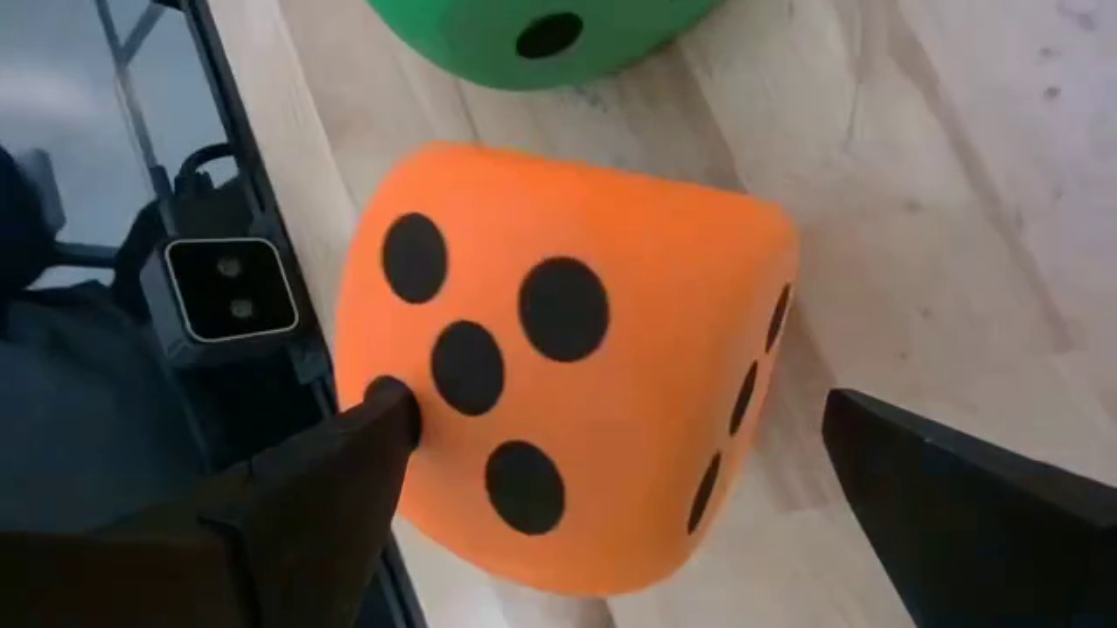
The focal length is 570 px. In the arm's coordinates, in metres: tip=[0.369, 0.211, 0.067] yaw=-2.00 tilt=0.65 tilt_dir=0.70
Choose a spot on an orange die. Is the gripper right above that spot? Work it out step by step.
Orange die: at (559, 365)
Where the gripper would land: (614, 413)
Offset right in the picture ≈ 0.001 m
Offset up in the picture ≈ 0.012 m
Picture right, in the arm's axes = (cos(yaw), sin(yaw)) = (cos(-2.00), sin(-2.00)) = (-0.416, -0.909)
Picture up, in the arm's axes = (-sin(yaw), cos(yaw)) = (0.909, -0.416)
Move = offset right * picture right + offset up * picture up = 0.001 * (-0.416, -0.909) + 0.012 * (0.909, -0.416) = (0.010, -0.006) m
New position = tip + move = (0.369, 0.211) + (0.010, -0.006) = (0.379, 0.205) m
Length of the move = sqrt(0.010^2 + (-0.006)^2) = 0.012 m
Lined up (within 0.02 m)? 0.012 < 0.02, so yes
